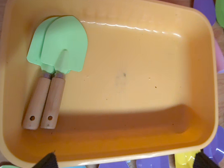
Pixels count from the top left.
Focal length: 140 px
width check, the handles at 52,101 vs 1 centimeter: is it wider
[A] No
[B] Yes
[B] Yes

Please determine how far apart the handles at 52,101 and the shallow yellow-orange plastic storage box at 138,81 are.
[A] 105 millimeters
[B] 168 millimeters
[B] 168 millimeters

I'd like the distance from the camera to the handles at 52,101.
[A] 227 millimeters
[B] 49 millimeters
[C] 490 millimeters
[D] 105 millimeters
[A] 227 millimeters

